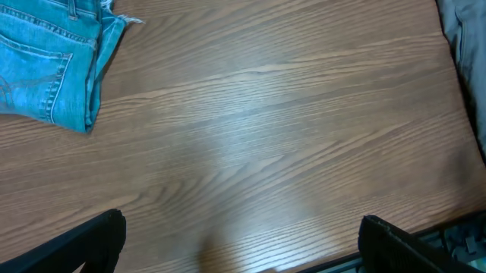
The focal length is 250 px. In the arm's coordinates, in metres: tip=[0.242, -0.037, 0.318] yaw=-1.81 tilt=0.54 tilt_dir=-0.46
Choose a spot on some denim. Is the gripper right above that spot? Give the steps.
Denim: pixel (61, 33)
Where the gripper would land: (217, 169)
Gap right in the picture ~ -0.233 m
Gap up in the picture ~ 0.200 m
Picture right, in the arm's axes = (cos(yaw), sin(yaw)) = (cos(-1.81), sin(-1.81)) = (-0.237, -0.972)
Picture up, in the arm's axes = (-sin(yaw), cos(yaw)) = (0.972, -0.237)
Move = gap right * picture right + gap up * picture up = -0.233 * (-0.237, -0.972) + 0.200 * (0.972, -0.237) = (0.250, 0.179) m
Goal = tip + move = (0.242, -0.037) + (0.250, 0.179) = (0.492, 0.142) m
Distance to move = sqrt(0.250**2 + 0.179**2) = 0.307 m
Lined up (within 0.02 m)? 0.307 >= 0.02, so no
